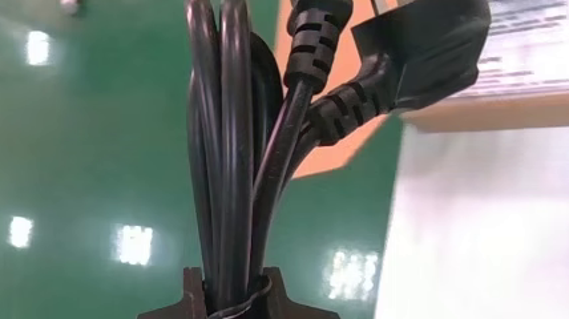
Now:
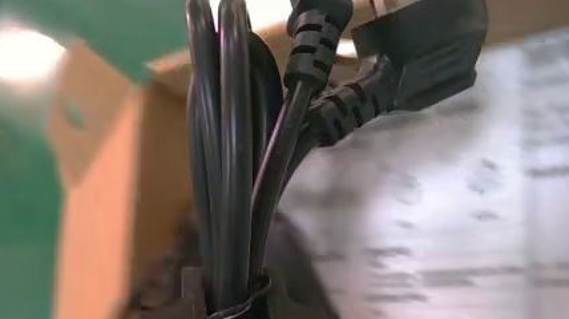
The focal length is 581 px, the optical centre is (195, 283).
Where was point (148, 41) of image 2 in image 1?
out of view
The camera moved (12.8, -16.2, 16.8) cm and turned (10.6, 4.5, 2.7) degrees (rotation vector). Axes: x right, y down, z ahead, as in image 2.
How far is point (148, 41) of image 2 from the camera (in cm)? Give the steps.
Same point in image 1: out of view, so can't triangulate
Depth by eye ~ 128.3 cm
